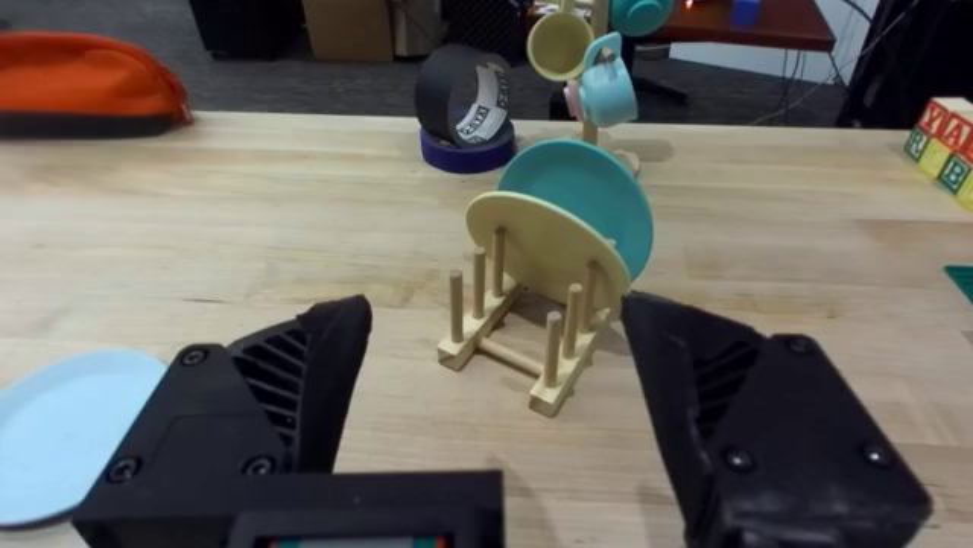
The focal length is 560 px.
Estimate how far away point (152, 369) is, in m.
0.36
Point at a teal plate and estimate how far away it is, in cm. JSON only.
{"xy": [566, 172], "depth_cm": 35.7}
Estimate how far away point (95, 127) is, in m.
0.61
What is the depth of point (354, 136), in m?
0.61
